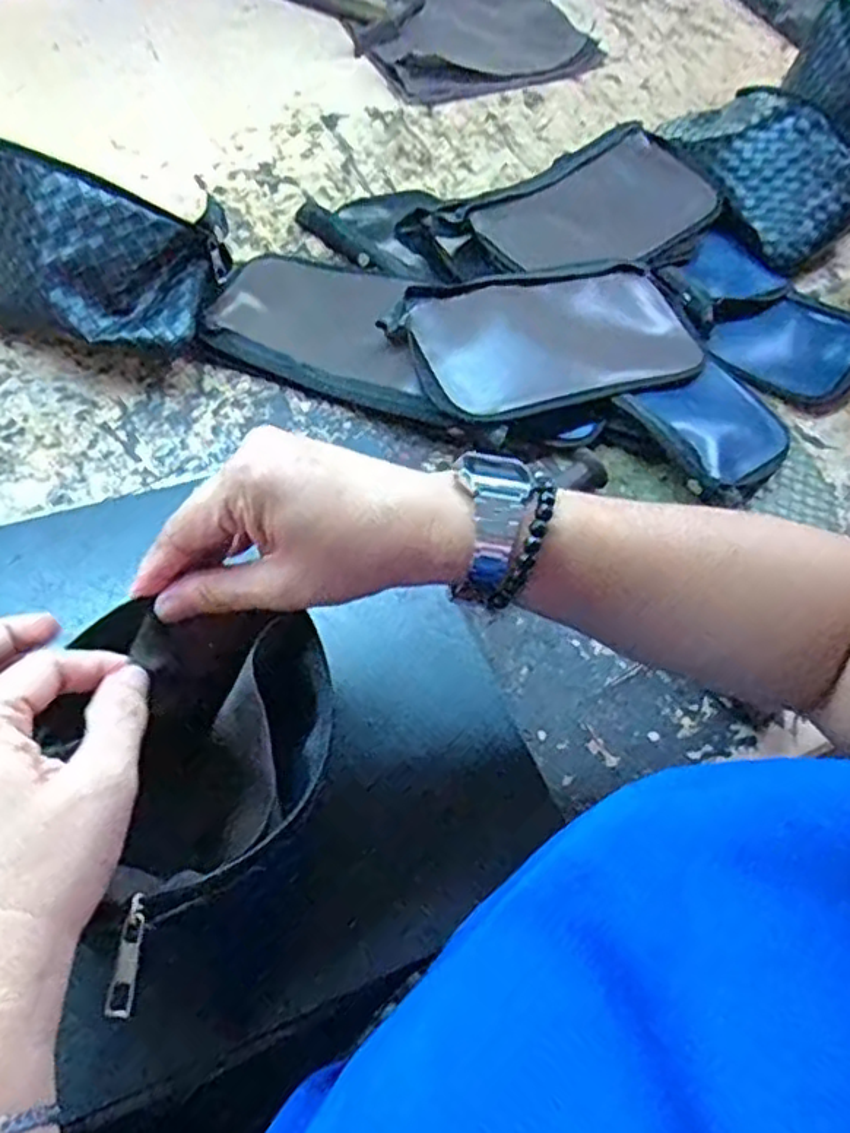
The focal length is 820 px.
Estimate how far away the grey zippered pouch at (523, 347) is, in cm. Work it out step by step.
Edge pixels: (412, 359), (691, 335)
Physical span ≈ 19.9 cm
Span in the image = sqrt((691 - 412)^2 + (359 - 335)^2) = 280 px
Depth = focal length * physical span / span in the image = 820 * 19.9 / 280 = 58.3 cm
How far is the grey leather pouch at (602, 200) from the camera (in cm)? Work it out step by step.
Edge pixels: (496, 262), (691, 167)
Physical span ≈ 17.5 cm
Span in the image = sqrt((691 - 496)^2 + (262 - 167)^2) = 217 px
Depth = focal length * physical span / span in the image = 820 * 17.5 / 217 = 66.1 cm
